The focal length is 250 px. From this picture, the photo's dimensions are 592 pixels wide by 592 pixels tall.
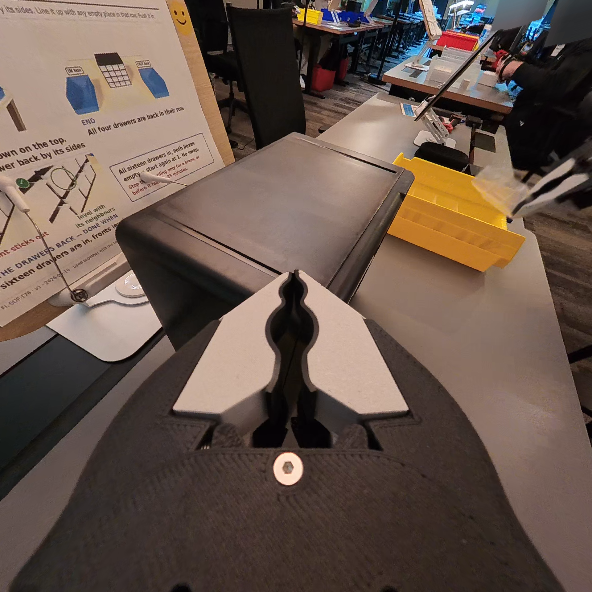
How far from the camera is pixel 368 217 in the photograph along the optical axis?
0.682ft

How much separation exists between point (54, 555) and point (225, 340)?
0.183 feet

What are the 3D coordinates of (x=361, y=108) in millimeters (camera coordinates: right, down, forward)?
(343, -975, 1294)

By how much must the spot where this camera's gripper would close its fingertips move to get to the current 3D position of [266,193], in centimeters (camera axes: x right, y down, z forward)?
(-2.4, -7.1, 5.5)

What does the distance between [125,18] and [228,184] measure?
17.7 cm

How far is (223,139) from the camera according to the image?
1.107 feet

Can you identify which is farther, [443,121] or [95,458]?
[443,121]

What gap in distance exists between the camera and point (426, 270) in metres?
0.51

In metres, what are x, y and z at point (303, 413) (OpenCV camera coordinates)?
(0.010, 0.146, 0.308)

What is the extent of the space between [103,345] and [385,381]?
0.38m

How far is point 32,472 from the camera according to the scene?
0.797 feet

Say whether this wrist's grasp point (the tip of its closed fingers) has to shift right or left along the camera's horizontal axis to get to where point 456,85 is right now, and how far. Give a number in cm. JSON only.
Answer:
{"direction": "right", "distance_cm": 99.7}

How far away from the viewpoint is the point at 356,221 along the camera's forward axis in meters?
0.20

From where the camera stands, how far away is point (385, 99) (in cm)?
148.4

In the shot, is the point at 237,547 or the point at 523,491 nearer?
the point at 237,547

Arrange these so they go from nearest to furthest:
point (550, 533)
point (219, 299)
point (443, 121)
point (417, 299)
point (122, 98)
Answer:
1. point (219, 299)
2. point (122, 98)
3. point (550, 533)
4. point (417, 299)
5. point (443, 121)

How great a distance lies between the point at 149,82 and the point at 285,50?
98.0 centimetres

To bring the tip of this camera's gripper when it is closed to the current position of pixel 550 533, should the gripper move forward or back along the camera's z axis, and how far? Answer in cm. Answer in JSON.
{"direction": "forward", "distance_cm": 11.4}

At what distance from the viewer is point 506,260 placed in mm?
496

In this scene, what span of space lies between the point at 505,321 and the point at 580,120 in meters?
1.96

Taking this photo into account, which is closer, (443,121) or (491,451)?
(491,451)

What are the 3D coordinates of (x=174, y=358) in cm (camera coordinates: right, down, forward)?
(-3.9, 2.0, 8.0)

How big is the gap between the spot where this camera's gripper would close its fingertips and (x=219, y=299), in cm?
5.0

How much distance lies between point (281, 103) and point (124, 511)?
1175mm

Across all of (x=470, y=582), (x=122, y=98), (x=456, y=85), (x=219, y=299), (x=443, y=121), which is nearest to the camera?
(x=470, y=582)

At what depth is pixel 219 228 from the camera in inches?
6.82

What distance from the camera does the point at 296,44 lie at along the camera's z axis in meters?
3.44
